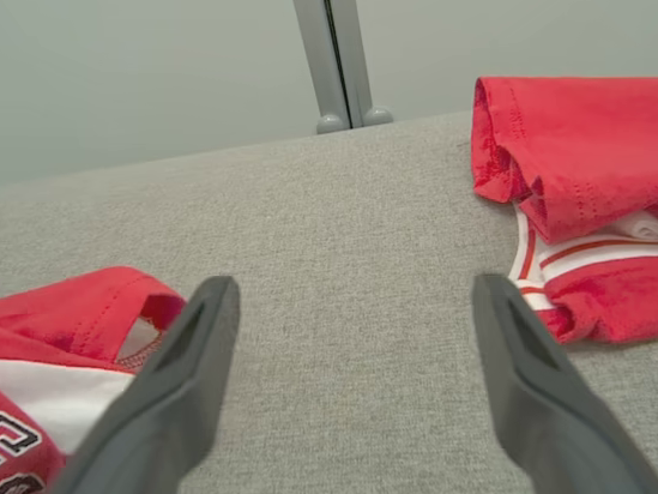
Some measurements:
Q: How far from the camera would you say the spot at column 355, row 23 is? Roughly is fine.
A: 742 millimeters
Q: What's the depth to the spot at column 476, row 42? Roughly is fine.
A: 744 millimeters
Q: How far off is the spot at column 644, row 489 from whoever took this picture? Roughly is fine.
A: 67 millimeters
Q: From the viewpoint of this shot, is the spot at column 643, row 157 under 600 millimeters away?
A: yes
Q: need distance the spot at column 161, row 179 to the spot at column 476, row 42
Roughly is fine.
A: 476 millimeters
